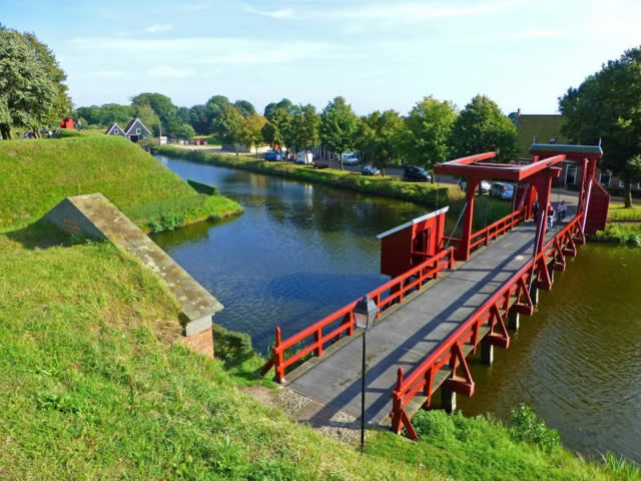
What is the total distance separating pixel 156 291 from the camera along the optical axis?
10.2 metres

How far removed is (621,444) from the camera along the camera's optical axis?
36.5ft

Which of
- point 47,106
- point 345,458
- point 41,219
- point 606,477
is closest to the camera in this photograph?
point 345,458

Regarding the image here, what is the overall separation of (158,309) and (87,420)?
3.77 meters

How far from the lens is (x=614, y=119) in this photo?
29.5 metres

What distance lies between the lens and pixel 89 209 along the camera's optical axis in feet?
42.6

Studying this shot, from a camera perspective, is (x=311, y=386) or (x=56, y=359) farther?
(x=311, y=386)

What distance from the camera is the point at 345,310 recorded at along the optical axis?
40.2 ft

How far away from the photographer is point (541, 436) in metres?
10.4

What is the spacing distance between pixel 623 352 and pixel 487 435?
8.87 meters

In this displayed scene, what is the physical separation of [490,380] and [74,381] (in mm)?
11971

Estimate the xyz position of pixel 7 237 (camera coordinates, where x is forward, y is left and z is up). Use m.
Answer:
(15.66, 11.28, 0.09)

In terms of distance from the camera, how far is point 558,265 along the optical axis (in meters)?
22.2

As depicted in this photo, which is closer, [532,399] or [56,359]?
[56,359]

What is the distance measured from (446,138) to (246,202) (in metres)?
20.4

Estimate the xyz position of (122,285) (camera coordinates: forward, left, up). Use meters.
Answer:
(10.15, 4.62, -1.04)

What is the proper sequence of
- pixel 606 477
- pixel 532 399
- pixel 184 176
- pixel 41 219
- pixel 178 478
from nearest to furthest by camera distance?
pixel 178 478, pixel 606 477, pixel 532 399, pixel 41 219, pixel 184 176

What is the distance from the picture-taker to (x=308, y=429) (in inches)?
325

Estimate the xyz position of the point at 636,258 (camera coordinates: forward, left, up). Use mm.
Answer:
(25797, -18771, -1041)

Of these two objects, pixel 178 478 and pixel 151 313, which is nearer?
pixel 178 478

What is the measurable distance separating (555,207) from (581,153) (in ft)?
12.3

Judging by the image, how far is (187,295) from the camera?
1041 cm

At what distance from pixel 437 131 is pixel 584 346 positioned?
2737 cm
